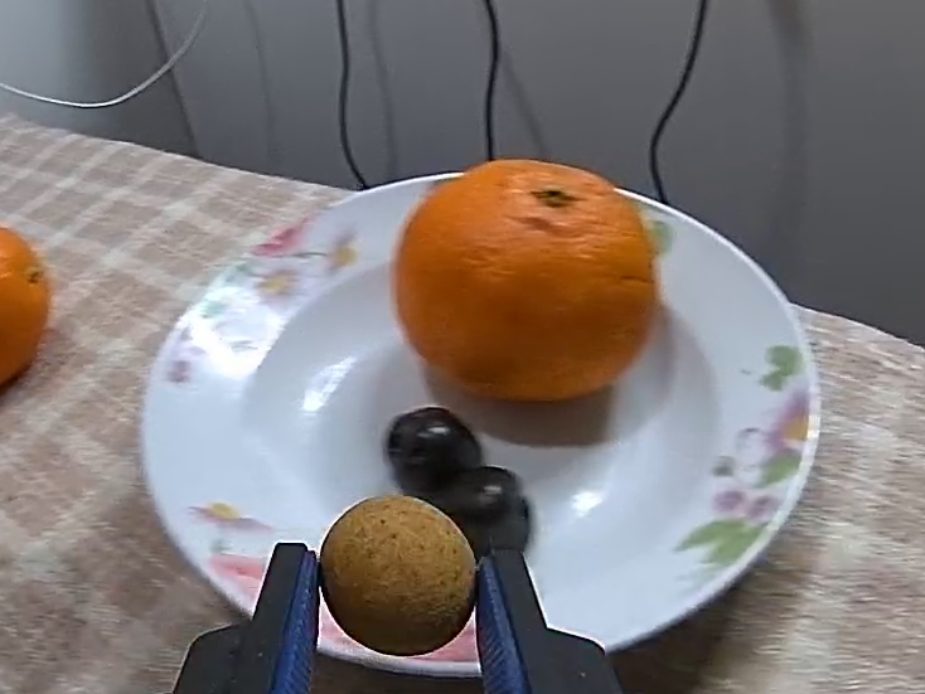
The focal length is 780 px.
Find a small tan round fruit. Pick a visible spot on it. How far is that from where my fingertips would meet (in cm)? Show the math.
Where the fingertips would meet: pixel (395, 588), depth ≈ 12.9 cm
Small tan round fruit: pixel (393, 554), depth ≈ 11.4 cm
Ahead = object depth − fingertip depth = 11.4 − 12.9 = -1.5 cm
Right of the fingertips ≈ 0.0 cm
Down from the fingertips ≈ -1.0 cm
Total distance = √(ahead² + right² + down²) = √((-1.5)² + 0.0² + (-1.0)²) = 1.8 cm
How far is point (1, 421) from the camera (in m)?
0.256
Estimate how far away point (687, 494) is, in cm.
17.5
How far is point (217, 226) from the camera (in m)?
0.325
